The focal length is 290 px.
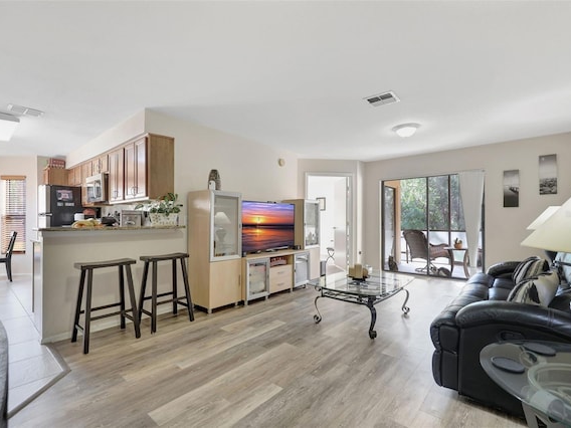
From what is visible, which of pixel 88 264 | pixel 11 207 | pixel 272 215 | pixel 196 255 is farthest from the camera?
pixel 11 207

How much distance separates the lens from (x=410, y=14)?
192 cm

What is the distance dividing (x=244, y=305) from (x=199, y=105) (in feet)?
8.81

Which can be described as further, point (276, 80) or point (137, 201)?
point (137, 201)

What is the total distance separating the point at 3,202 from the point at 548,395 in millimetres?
8502

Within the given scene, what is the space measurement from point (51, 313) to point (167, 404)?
1869 mm

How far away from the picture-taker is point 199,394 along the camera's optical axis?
203 centimetres

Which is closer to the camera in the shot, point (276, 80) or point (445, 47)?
point (445, 47)

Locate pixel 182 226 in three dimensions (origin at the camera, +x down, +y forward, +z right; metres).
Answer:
(0.16, 3.65, -1.31)

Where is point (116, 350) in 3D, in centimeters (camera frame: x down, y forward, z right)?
(128, 269, -159)

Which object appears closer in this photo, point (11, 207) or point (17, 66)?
point (17, 66)

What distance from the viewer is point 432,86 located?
117 inches

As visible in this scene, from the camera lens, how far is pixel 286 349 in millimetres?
2732

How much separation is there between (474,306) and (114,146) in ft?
15.4

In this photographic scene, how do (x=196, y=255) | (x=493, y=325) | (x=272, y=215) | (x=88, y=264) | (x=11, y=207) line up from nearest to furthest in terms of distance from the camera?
(x=493, y=325) → (x=88, y=264) → (x=196, y=255) → (x=272, y=215) → (x=11, y=207)

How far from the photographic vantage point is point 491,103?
3.44 metres

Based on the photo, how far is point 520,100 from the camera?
132 inches

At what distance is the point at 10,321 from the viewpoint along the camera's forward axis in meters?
3.40

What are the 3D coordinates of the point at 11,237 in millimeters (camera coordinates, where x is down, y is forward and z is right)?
(469, 5676, -5478)

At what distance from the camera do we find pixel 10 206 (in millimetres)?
6008

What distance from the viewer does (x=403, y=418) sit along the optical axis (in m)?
1.83

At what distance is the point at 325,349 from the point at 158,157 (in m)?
2.95

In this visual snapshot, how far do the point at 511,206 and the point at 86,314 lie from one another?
249 inches
